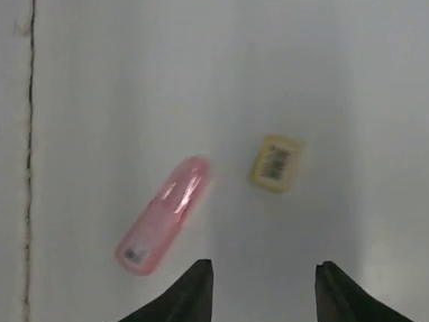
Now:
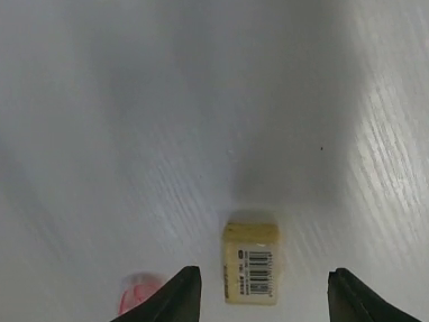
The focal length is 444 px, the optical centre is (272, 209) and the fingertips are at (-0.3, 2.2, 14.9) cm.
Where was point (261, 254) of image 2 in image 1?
[284, 152]
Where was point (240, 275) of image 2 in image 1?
[267, 161]
